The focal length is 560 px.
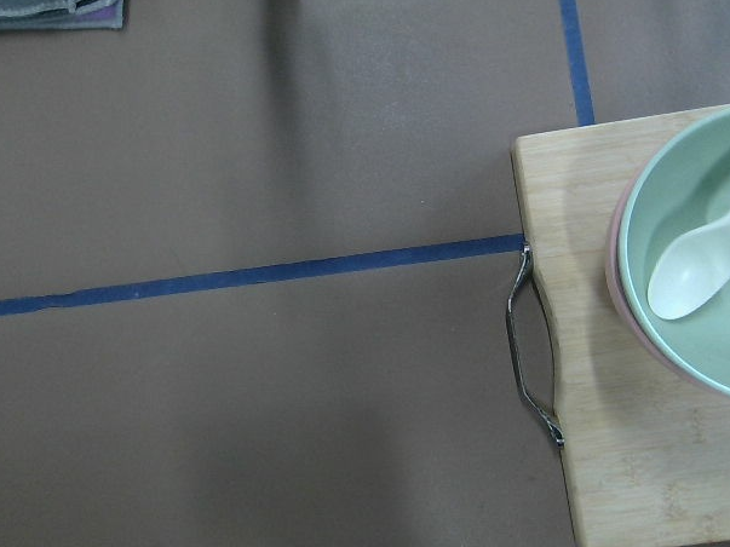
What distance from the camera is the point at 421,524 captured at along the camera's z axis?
0.326 m

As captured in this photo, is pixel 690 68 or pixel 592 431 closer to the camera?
pixel 592 431

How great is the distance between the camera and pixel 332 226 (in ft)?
1.139

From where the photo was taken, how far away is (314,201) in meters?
0.350

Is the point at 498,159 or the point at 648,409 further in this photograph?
the point at 498,159

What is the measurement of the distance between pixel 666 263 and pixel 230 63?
0.285 m

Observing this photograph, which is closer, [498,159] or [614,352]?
[614,352]

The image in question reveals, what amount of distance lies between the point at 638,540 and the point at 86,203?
15.11 inches

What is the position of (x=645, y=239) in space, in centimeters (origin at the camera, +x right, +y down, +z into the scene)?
(14.5, -1.8, 28.7)

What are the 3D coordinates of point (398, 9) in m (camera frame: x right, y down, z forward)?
(0.022, -0.169, 0.357)

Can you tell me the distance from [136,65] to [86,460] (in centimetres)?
25.3

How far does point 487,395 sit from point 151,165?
25.4 cm

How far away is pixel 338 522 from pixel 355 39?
298 millimetres

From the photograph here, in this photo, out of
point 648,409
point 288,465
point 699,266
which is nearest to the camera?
point 699,266

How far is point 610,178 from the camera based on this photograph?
322 millimetres

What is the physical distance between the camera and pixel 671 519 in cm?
30.2

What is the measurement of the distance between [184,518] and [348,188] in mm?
224

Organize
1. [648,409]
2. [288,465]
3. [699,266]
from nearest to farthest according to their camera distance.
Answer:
[699,266] → [648,409] → [288,465]

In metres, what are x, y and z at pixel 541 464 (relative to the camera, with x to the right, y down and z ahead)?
(0.103, 0.111, 0.324)

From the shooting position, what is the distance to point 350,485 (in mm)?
332

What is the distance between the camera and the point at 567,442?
312 millimetres

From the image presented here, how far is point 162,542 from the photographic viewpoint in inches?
13.31

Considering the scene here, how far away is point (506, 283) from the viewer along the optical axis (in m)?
0.335
